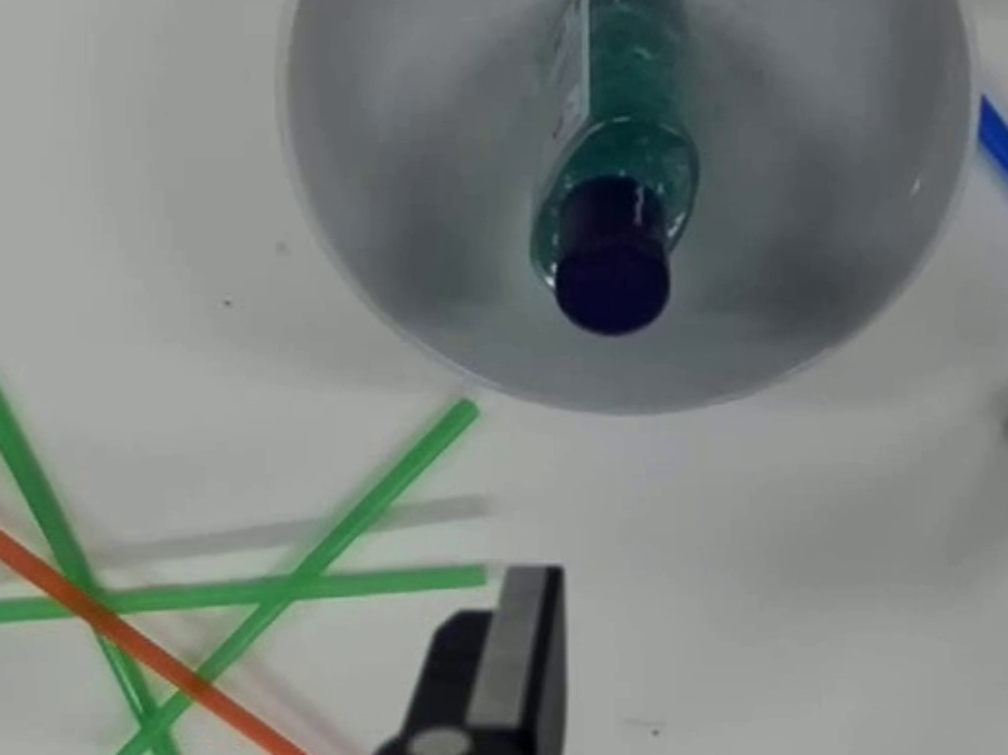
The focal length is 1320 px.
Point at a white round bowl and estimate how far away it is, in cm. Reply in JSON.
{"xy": [822, 135], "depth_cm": 35.2}
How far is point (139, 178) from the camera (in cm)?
38.2
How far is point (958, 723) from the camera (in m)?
0.55
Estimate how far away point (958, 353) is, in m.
0.43
